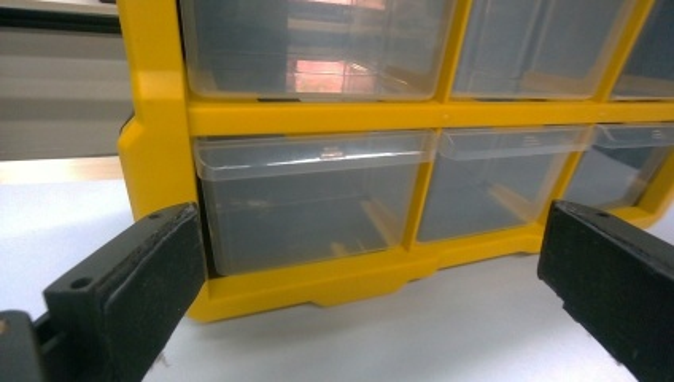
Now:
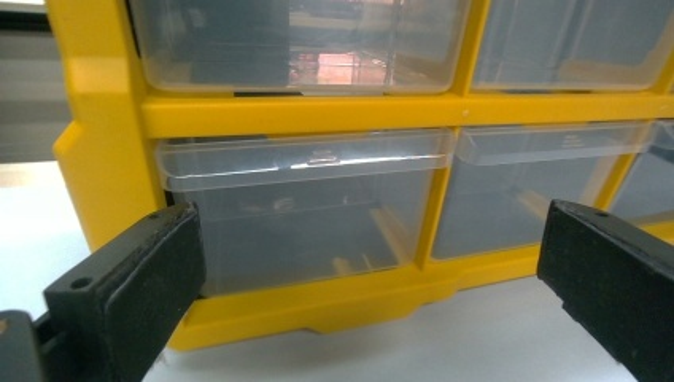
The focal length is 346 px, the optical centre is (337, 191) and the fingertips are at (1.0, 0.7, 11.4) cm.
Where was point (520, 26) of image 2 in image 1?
[489, 44]
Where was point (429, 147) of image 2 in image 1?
[417, 144]
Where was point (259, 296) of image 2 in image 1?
[269, 275]
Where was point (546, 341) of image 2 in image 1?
[513, 309]
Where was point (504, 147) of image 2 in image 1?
[477, 145]
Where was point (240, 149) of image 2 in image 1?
[265, 145]
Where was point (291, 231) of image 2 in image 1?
[299, 218]
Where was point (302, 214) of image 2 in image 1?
[306, 204]
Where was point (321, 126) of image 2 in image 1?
[330, 127]
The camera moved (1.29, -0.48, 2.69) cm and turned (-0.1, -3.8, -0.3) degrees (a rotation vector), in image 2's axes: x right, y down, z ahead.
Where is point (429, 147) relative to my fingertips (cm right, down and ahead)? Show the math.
In image 1: (417, 144)
Lens distortion: small, but the parallax is too slight for a reliable depth
Depth ≈ 14.2 cm
Right of the camera = (x - centre x) * depth / focal length = (429 - 337) * 14.2 / 346 = 3.8 cm
Down from the camera = (y - centre y) * depth / focal length = (147 - 191) * 14.2 / 346 = -1.8 cm
Offset = (right, down, depth) - fingertips = (3.8, -1.8, 14.2) - (1.0, 0.7, 11.4) = (2.8, -2.5, 2.8) cm
Would closing now pinch that exact spot? no
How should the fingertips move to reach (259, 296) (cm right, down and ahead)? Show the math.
In image 1: (269, 275)
Lens distortion: small
Corrected for the turn = (269, 275) rotated by (0.1, 3.8, 0.3) degrees = (292, 273)
Disparity in x = 292 - 259 = 33 px
Pixels from centre = 292 - 337 = -45 px
Depth = (focal length * move right - pixels from centre * move ahead) / disparity = (346 * 1.29 - (-45) * 2.69) / 33 = (446.34 - (-121.05)) / 33 = 567.39 / 33 = 17.2 cm
Right of the camera = (x - centre x) * depth / focal length = (259 - 337) * 17.2 / 346 = -3.9 cm
Down from the camera = (y - centre y) * depth / focal length = (296 - 191) * 17.2 / 346 = 5.2 cm
Offset = (right, down, depth) - fingertips = (-3.9, 5.2, 17.2) - (1.0, 0.7, 11.4) = (-4.9, 4.5, 5.8) cm
Would closing now pinch that exact spot? no
